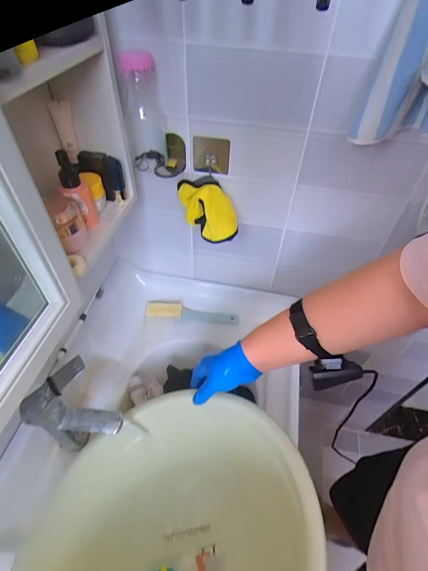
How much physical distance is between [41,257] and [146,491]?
1.567ft

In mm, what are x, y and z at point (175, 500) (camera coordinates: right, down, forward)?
(-70, 392, 583)

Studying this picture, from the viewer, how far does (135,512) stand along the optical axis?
0.568 m

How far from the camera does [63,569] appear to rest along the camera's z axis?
19.35 inches

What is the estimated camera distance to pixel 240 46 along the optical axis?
493mm

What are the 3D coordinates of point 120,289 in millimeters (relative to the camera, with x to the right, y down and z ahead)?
(-243, 10, 825)

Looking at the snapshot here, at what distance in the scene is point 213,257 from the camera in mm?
809

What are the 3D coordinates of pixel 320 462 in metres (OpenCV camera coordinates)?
(0.455, 0.757, 1.365)

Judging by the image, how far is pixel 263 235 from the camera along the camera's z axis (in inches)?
28.56

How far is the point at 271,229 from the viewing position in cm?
71.3

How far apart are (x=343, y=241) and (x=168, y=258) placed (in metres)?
0.443

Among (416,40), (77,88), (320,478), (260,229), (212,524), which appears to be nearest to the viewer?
(416,40)

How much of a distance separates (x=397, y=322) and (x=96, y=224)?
0.470 m

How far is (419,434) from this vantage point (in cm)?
145.6

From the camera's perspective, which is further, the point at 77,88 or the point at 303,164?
the point at 303,164

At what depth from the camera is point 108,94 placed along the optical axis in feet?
1.592

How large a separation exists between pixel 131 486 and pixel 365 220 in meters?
0.682

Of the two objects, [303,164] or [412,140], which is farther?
[303,164]

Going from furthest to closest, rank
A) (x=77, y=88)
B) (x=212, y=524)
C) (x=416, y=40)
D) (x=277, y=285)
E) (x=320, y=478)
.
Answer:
1. (x=320, y=478)
2. (x=277, y=285)
3. (x=212, y=524)
4. (x=77, y=88)
5. (x=416, y=40)

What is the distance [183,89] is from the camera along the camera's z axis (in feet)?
1.805

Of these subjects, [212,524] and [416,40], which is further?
[212,524]

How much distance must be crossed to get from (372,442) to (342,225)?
1.169 meters

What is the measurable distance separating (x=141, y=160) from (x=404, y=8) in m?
0.438
